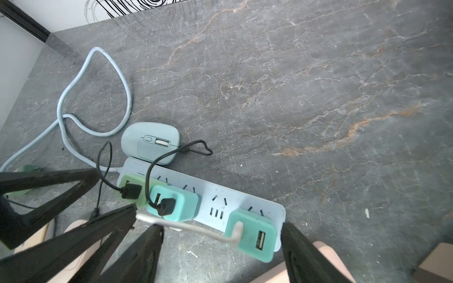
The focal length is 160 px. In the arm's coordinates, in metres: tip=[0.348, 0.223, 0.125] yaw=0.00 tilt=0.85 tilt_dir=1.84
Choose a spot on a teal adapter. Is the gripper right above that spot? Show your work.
Teal adapter: pixel (257, 244)
Spot straight below the gripper: (233, 225)
Gap right in the picture: about 0.015 m
Gap up in the picture: about -0.014 m
Picture right, in the arm's axes = (cos(yaw), sin(yaw)) = (cos(0.00), sin(0.00)) = (1.000, 0.000)
Picture up, in the arm's axes = (-sin(yaw), cos(yaw)) = (0.000, 1.000)
Move = gap right * picture right + gap up * picture up = 0.015 * (1.000, 0.000) + (-0.014) * (0.000, 1.000) = (0.015, -0.014) m
Goal = tip + move = (0.348, 0.223) + (0.015, -0.014) = (0.363, 0.209) m
Length of the move = sqrt(0.015^2 + (-0.014)^2) = 0.021 m
Lined up (within 0.02 m)? 0.021 >= 0.02, so no
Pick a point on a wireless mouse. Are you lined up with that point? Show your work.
Wireless mouse: pixel (148, 139)
Spot straight below the gripper: (233, 225)
Gap right in the picture: about -0.135 m
Gap up in the picture: about 0.096 m
Picture right, in the arm's axes = (cos(yaw), sin(yaw)) = (cos(0.00), sin(0.00)) = (1.000, 0.000)
Picture up, in the arm's axes = (-sin(yaw), cos(yaw)) = (0.000, 1.000)
Move = gap right * picture right + gap up * picture up = -0.135 * (1.000, 0.000) + 0.096 * (0.000, 1.000) = (-0.135, 0.096) m
Goal = tip + move = (0.348, 0.223) + (-0.135, 0.096) = (0.213, 0.319) m
Length of the move = sqrt((-0.135)^2 + 0.096^2) = 0.166 m
Lined up (within 0.02 m)? 0.166 >= 0.02, so no
